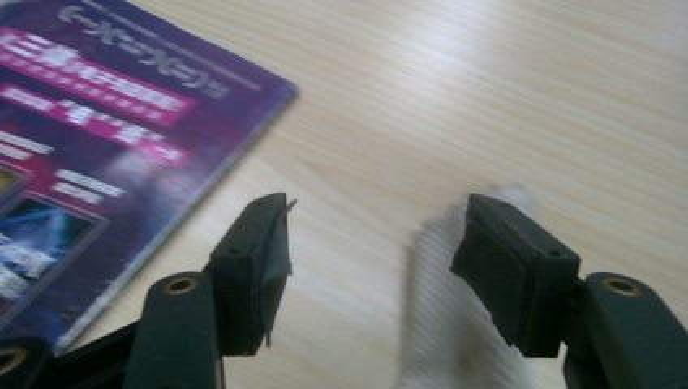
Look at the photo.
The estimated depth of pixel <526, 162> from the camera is 205 millimetres.
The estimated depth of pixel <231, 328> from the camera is 65 millimetres.
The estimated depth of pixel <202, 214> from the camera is 172 millimetres.
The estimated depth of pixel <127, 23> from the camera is 222 millimetres.
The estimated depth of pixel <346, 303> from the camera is 159 millimetres.
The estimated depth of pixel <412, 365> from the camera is 149 millimetres.
